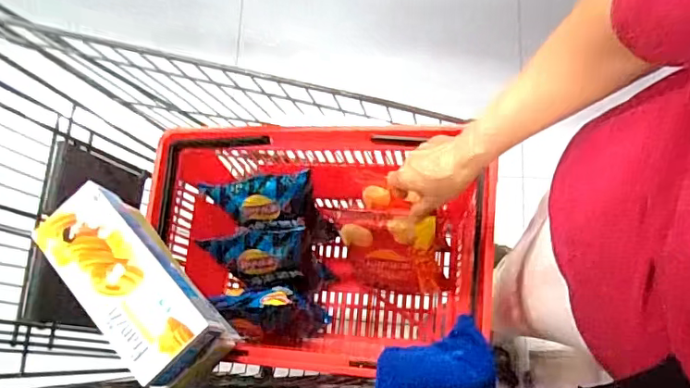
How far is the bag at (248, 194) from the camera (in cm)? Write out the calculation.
Opposite edges: (199, 192), (310, 176)
True size ≈ 17.5 cm
Size in the image = √((310 − 199)² + (192 − 176)²) = 112 px
Focal length ≈ 530 px
Distance = focal length × true size / size in the image = 530 × 17.5 / 112 = 82.8 cm
